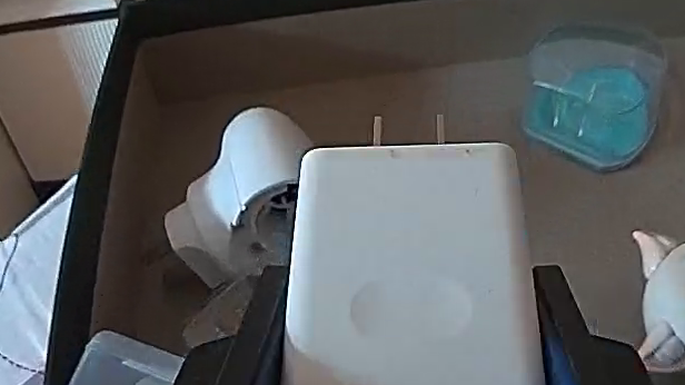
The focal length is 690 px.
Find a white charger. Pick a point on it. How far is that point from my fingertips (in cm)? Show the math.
Where the fingertips would meet: at (404, 287), depth ≈ 13.1 cm
White charger: at (410, 307), depth ≈ 10.2 cm
Ahead = object depth - fingertip depth = 10.2 - 13.1 = -2.9 cm
Right of the fingertips ≈ 0.1 cm
Down from the fingertips ≈ -0.4 cm
Total distance = √(ahead² + right² + down²) = √((-2.9)² + 0.1² + (-0.4)²) = 2.9 cm
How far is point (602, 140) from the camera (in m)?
0.264
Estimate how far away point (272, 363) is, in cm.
9.4
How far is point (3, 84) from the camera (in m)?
0.994
